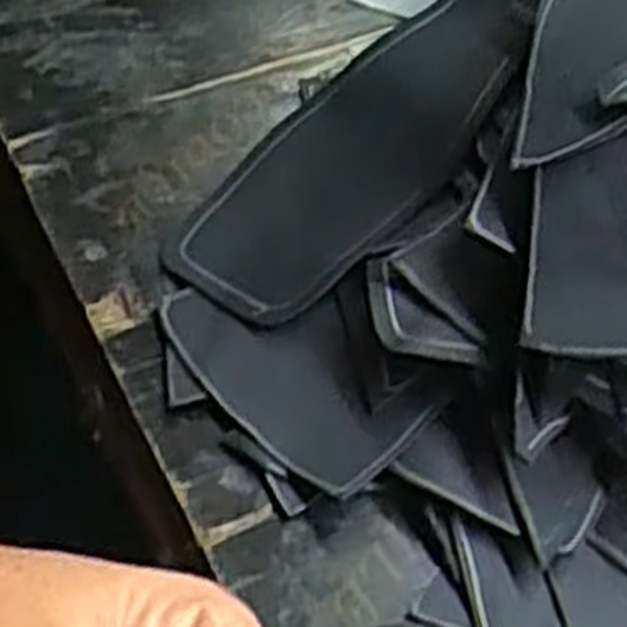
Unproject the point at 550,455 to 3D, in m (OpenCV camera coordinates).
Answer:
(0.068, 0.041, 0.340)

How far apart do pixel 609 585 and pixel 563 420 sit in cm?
4.8

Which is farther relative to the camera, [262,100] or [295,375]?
[262,100]

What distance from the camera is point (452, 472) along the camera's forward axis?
1.133 ft

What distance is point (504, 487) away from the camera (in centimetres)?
33.9

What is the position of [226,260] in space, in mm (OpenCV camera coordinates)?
(-29, -18, 400)

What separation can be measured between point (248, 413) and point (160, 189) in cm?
10.5

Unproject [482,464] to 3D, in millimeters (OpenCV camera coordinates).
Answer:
(49, 43, 343)

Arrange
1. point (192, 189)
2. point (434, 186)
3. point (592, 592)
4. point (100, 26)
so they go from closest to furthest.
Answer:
1. point (592, 592)
2. point (434, 186)
3. point (192, 189)
4. point (100, 26)

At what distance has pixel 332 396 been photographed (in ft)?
1.189

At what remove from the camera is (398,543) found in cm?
34.8

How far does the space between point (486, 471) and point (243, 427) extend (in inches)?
2.94

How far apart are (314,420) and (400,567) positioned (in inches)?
1.98

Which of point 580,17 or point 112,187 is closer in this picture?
point 580,17

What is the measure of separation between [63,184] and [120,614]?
212mm

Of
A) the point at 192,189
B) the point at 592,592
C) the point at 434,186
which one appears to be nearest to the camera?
the point at 592,592

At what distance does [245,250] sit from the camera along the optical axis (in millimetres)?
399

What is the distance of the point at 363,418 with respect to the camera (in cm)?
35.8

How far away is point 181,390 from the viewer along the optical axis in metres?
0.371

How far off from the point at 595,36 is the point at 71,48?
0.730 feet

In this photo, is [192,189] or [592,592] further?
[192,189]

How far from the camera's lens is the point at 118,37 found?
0.474 meters

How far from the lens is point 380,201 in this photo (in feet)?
1.279
